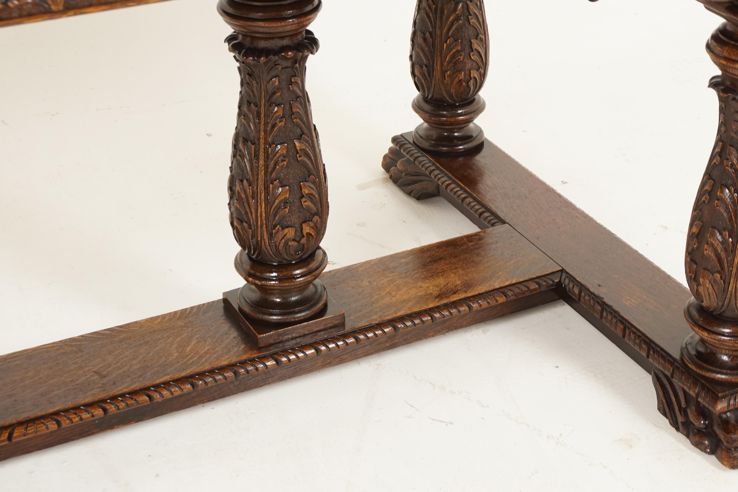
Need to know the nearer one: the square plinth block seen at (x=287, y=330) or the spot at (x=643, y=150). square plinth block seen at (x=287, y=330)
How far away from the viewer does the spot at (x=272, y=390) sit in feet? Leave out the unit. 7.3
Please tell me the depth of the spot at (x=472, y=260) as seen from the camera. (in feet) Leave out the unit. 7.7
I need to know if the spot at (x=164, y=362) is closer than 20 ft to the camera. Answer yes or no. yes
How far is the square plinth block seen at (x=287, y=330) to the spot at (x=164, y=362) in feet? Leave out the unit. 0.5
